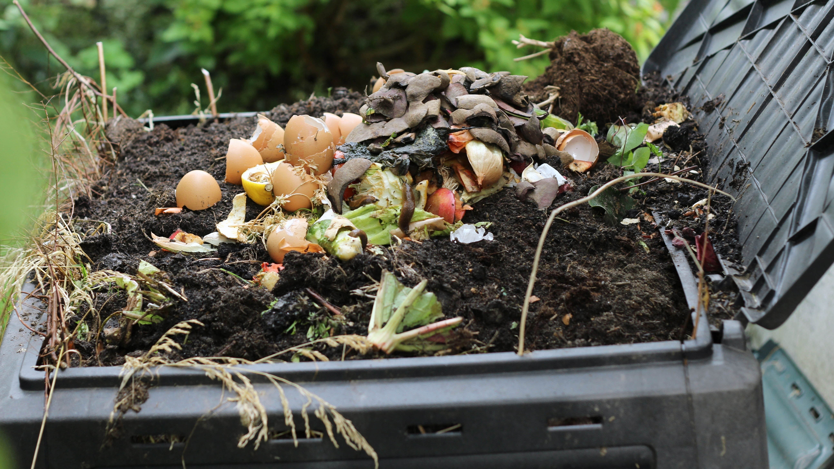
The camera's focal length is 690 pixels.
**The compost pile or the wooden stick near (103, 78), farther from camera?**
The wooden stick.

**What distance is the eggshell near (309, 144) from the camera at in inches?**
23.1 inches.

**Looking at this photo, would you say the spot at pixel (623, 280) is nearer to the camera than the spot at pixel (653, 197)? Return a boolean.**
True

